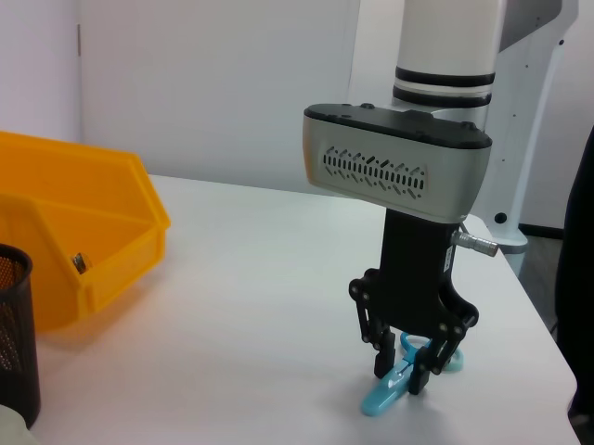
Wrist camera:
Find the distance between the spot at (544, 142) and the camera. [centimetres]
I'd estimate 271.0 centimetres.
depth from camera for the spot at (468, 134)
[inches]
Close to 11.8 inches.
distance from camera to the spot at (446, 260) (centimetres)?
The camera is 36.2 centimetres from the spot at (446, 260).
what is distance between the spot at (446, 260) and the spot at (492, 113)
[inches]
The distance is about 70.8 inches.
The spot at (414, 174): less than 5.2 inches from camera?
no
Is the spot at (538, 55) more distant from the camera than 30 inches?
yes
